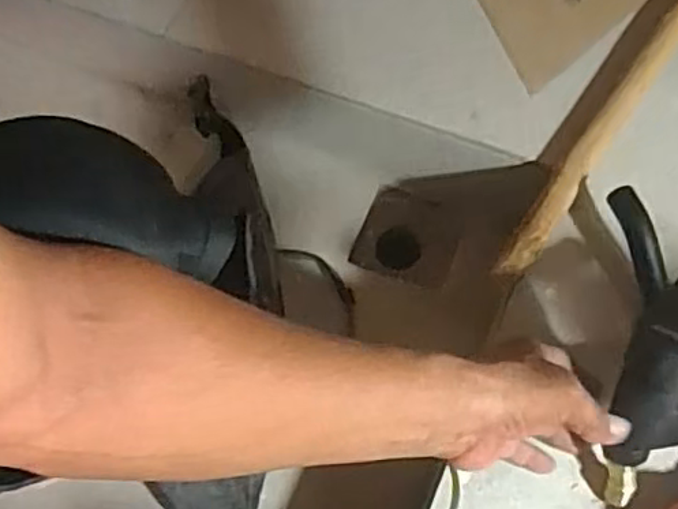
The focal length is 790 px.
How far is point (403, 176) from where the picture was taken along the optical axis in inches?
32.21

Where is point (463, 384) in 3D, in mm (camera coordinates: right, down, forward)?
(71, 75, 455)

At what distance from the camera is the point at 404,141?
762 mm

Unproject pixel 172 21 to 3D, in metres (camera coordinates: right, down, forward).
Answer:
(-0.165, -0.230, 0.782)

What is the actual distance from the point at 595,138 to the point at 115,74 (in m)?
0.532

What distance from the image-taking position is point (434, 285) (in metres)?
0.798

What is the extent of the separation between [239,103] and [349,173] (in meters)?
0.140

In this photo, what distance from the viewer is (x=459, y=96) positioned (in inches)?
29.39

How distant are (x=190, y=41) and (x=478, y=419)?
0.503 meters

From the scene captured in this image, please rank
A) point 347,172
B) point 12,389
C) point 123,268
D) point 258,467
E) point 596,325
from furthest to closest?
point 347,172, point 596,325, point 258,467, point 123,268, point 12,389

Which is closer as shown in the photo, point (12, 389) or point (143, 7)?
point (12, 389)

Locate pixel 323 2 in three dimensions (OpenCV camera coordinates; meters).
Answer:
(-0.016, -0.250, 0.790)

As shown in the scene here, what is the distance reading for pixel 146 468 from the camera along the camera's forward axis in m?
0.374

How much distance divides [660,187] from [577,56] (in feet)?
0.514

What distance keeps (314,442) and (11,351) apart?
0.562 feet

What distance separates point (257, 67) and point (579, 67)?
30.4 centimetres

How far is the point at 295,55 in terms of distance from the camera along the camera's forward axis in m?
0.763

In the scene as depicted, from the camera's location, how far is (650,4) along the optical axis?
0.768 metres

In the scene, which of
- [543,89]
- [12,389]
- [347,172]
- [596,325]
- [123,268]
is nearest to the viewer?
[12,389]

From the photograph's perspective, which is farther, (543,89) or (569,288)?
(543,89)

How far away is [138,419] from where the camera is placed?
35.6 centimetres

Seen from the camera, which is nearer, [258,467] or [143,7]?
[258,467]

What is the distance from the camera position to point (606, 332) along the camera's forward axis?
0.641 metres
